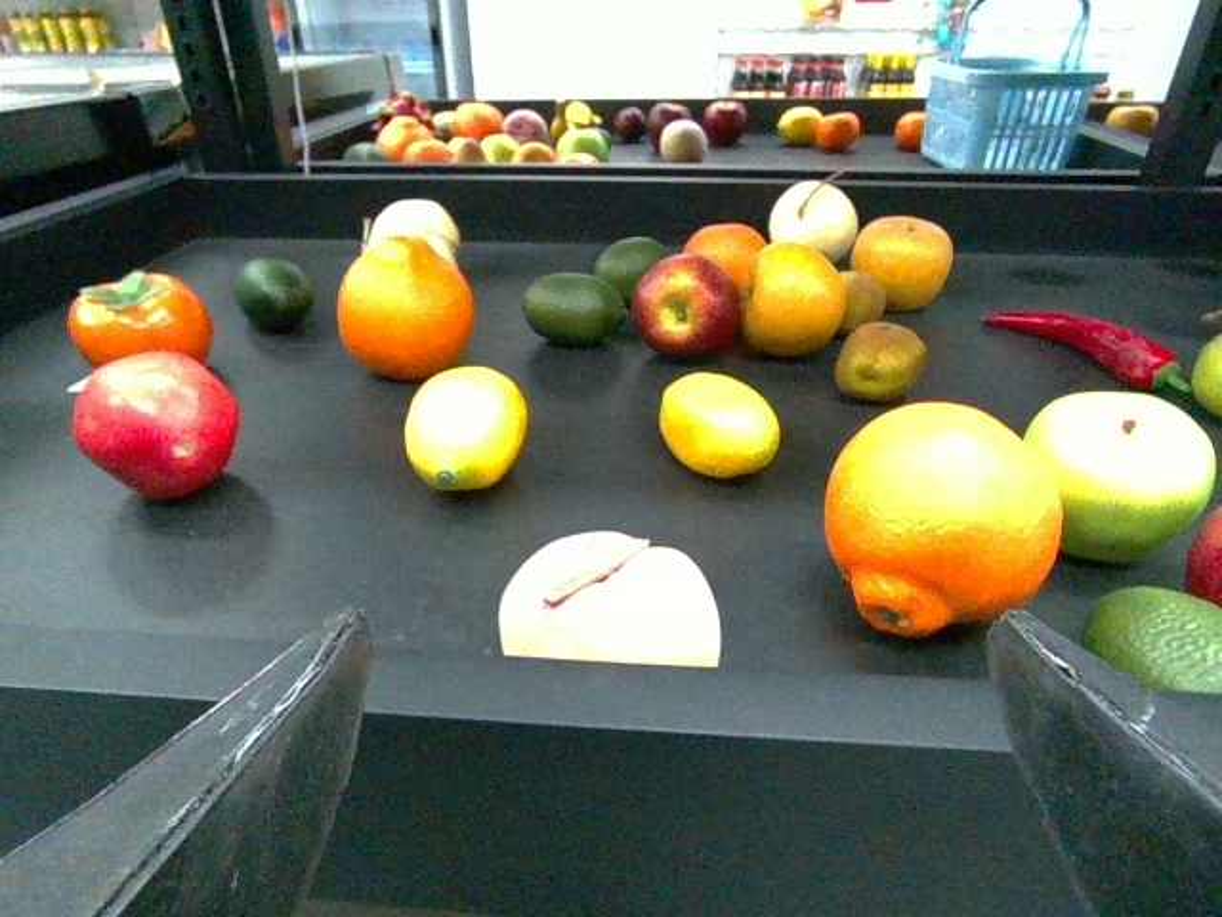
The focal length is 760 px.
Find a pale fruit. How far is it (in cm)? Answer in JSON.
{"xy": [611, 598], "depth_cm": 29.6}
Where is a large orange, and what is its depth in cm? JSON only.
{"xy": [942, 512], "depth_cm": 28.3}
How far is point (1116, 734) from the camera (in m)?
0.08
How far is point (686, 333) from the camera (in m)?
0.58
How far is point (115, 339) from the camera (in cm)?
53.1
